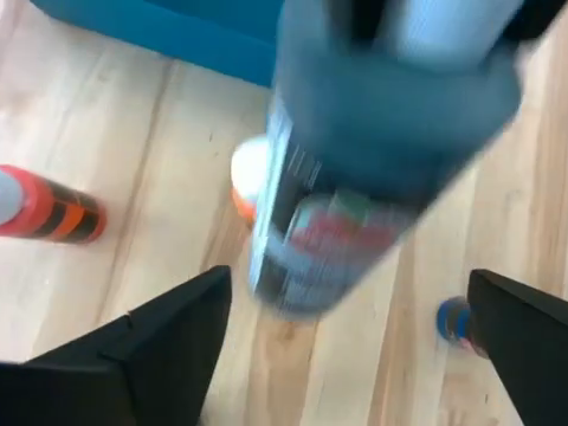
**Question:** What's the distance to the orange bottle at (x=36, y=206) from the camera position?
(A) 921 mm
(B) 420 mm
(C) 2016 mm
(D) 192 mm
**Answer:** (D)

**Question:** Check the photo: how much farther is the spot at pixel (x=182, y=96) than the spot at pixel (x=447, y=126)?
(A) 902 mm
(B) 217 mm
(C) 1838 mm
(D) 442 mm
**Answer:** (B)

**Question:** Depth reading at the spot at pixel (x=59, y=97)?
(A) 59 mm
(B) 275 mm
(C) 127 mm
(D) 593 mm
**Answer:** (B)

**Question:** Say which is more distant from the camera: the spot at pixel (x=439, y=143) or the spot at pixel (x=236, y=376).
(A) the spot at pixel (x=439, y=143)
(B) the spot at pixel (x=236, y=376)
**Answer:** (B)

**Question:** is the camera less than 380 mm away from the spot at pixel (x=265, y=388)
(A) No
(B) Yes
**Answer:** (B)

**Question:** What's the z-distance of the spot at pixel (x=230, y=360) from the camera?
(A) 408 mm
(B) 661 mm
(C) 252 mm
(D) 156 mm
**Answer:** (C)

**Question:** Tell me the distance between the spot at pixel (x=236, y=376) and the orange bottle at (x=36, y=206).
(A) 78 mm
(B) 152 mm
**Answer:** (B)

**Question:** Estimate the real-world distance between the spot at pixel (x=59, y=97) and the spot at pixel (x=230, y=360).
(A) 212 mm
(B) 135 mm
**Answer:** (A)

